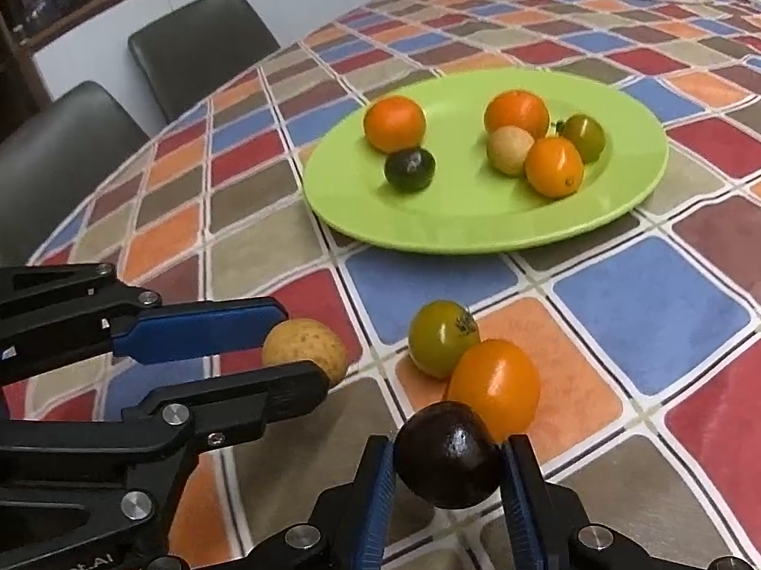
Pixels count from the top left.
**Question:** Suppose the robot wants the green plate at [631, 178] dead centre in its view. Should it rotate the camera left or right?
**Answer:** right

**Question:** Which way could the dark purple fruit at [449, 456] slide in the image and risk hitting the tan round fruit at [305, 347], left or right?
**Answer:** left

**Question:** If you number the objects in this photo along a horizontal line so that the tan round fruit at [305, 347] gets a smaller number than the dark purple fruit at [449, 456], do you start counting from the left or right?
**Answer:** left

